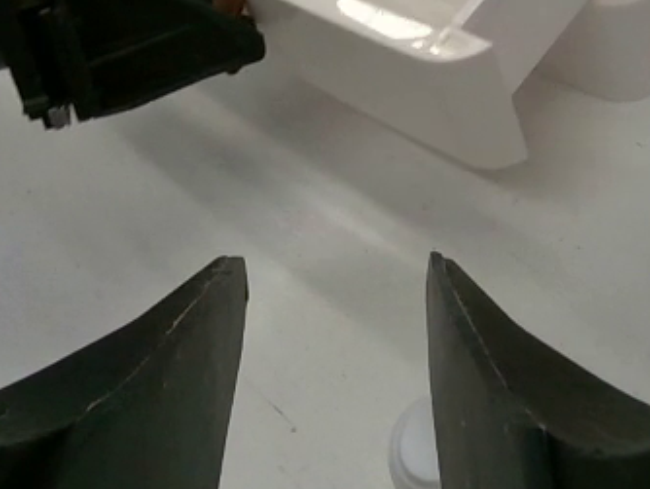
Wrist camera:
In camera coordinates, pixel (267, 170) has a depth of 17.9 in.
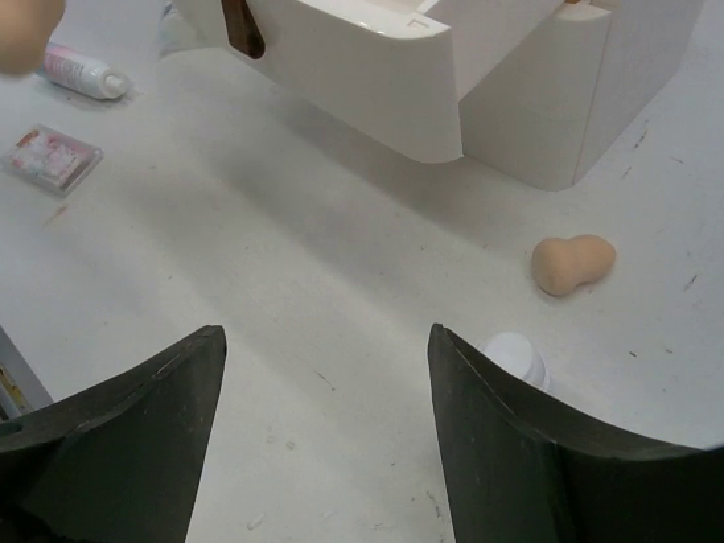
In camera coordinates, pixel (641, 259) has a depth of 14.7 in.
